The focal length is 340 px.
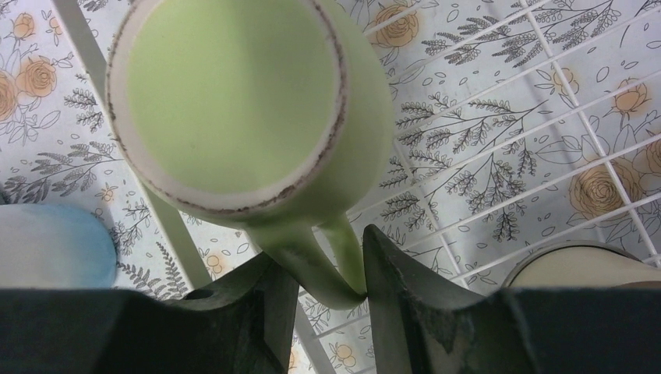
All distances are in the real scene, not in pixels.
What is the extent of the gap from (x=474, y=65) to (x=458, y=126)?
0.038 meters

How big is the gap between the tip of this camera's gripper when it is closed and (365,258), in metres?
0.023

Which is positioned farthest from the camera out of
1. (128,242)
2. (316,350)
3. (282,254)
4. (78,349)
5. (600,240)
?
(128,242)

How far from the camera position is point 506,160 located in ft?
0.673

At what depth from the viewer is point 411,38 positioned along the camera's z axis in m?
0.208

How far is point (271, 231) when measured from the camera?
0.285ft

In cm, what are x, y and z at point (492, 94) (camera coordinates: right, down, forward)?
(9.7, -5.9, 20.4)

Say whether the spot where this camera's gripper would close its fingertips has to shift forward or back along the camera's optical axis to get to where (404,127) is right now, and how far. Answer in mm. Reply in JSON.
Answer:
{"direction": "forward", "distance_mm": 63}

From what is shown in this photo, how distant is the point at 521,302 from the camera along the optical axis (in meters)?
0.033

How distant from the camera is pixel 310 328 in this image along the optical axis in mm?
179

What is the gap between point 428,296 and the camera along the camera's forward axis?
7.1 cm

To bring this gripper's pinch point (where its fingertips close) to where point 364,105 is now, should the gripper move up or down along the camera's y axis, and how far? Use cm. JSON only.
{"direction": "up", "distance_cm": 3.8}

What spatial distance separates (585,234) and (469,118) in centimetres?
9.8

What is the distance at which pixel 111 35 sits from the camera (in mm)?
235

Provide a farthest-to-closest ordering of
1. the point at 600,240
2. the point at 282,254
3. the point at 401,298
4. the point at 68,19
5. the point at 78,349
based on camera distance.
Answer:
1. the point at 600,240
2. the point at 68,19
3. the point at 282,254
4. the point at 401,298
5. the point at 78,349

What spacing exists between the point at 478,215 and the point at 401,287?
0.490 ft

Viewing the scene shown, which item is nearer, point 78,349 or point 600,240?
point 78,349

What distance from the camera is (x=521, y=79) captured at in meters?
0.201

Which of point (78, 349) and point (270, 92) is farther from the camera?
point (270, 92)

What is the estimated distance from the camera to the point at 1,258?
6.64 inches

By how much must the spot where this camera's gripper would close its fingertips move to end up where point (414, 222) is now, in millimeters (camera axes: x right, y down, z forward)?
(52, 2, 66)

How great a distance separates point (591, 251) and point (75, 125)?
32.8cm

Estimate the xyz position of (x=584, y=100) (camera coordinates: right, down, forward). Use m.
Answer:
(0.148, -0.054, 0.197)

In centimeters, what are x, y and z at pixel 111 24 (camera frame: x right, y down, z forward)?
(-15.7, -11.7, 23.5)

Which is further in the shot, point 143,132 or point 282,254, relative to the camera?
point 282,254

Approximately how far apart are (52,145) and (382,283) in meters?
0.277

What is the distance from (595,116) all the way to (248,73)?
0.703 ft
